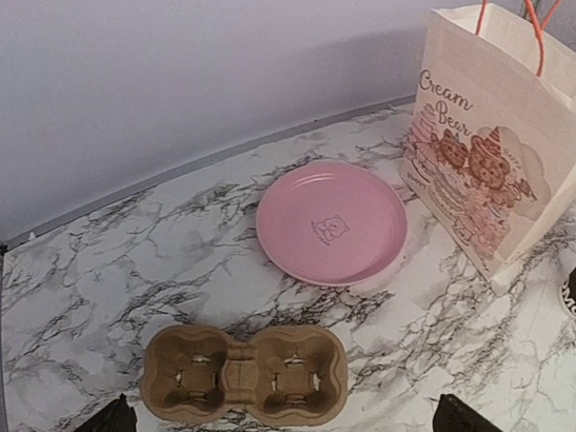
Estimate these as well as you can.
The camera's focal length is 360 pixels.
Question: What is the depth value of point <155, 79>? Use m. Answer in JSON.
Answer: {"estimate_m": 0.47}

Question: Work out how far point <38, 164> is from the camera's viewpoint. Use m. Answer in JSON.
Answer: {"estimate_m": 0.46}

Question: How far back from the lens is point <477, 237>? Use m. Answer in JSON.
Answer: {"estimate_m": 0.40}

